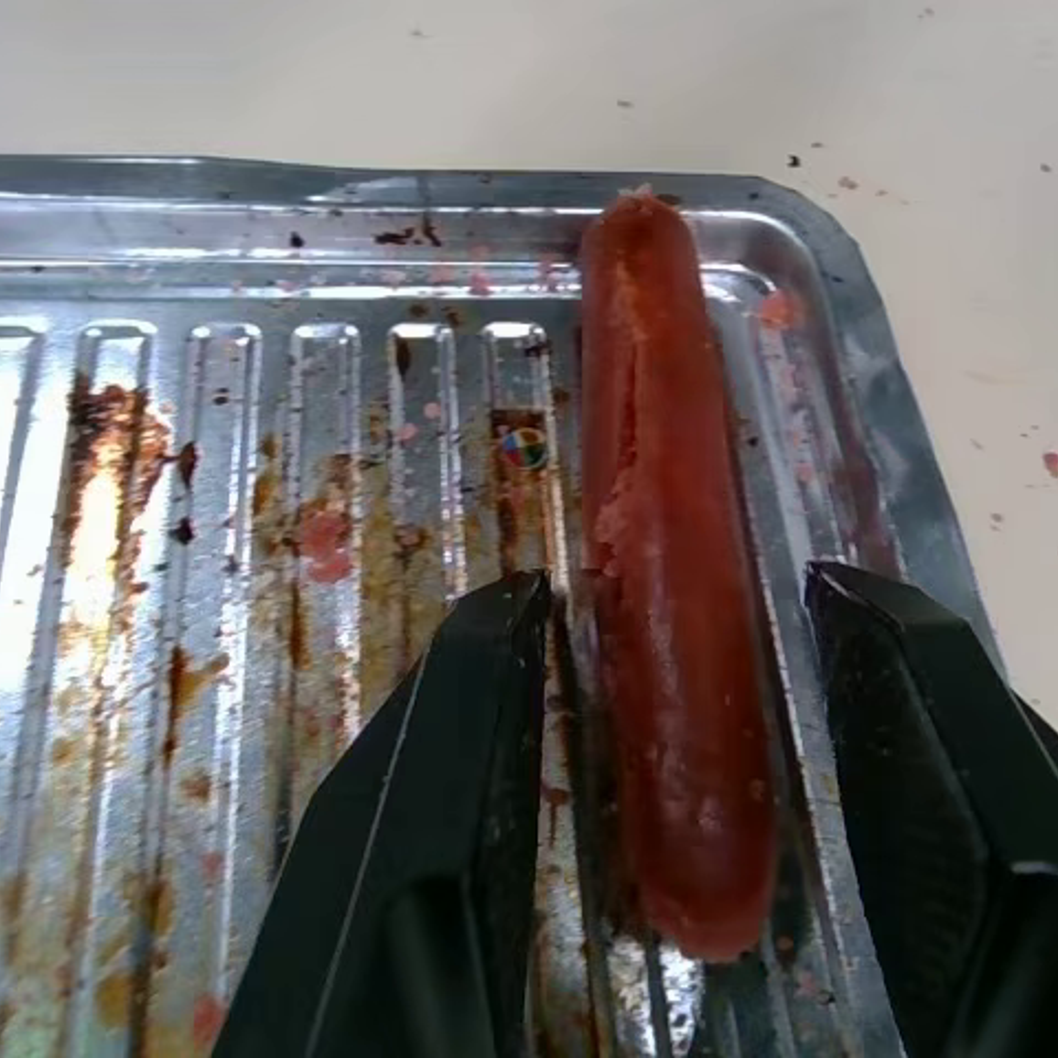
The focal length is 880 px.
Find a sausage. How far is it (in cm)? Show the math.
Location: (664, 534)
Endpoints: (592, 587), (749, 567)
Size in the image = √((749 − 592)² + (587 − 567)²) = 158 px
Real size ≈ 1.8 cm
Distance from the camera = focal length × real size ÷ size in the image = 880 × 1.8 ÷ 158 = 10.0 cm
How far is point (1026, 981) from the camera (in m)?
0.060
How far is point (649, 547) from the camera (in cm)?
9.4
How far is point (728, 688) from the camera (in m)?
0.088
